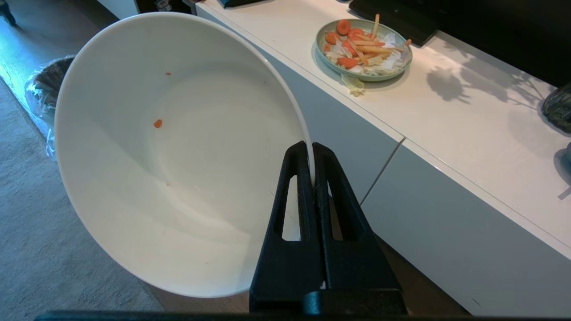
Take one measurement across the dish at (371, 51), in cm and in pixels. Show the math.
Actual span ≈ 19.6 cm
Edges: (317, 34), (409, 64)
Apparent span = √((409 − 317)² + (64 − 34)²) = 97 px
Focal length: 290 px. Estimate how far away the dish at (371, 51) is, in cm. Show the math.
Distance from the camera = focal length × actual span / apparent span = 290 × 19.6 / 97 = 58.6 cm
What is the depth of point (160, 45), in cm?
13.8
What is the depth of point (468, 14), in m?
0.65
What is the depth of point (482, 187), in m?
0.44
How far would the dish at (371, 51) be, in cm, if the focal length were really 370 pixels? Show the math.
Distance from the camera = focal length × actual span / apparent span = 370 × 19.6 / 97 = 74.8 cm
